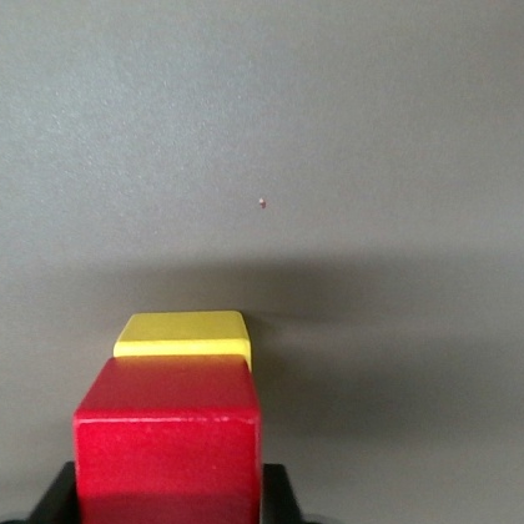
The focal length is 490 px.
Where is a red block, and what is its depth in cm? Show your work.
Position in the image: (166, 427)
Edge pixels: (76, 466), (259, 462)
Size in the image = √((259 - 76)² + (466 - 462)²) = 183 px
Actual size ≈ 4.9 cm
Distance = focal length · actual size / size in the image = 490 · 4.9 / 183 = 13.1 cm
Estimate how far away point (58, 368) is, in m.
0.217
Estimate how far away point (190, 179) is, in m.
0.200
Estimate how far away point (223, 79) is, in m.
0.191
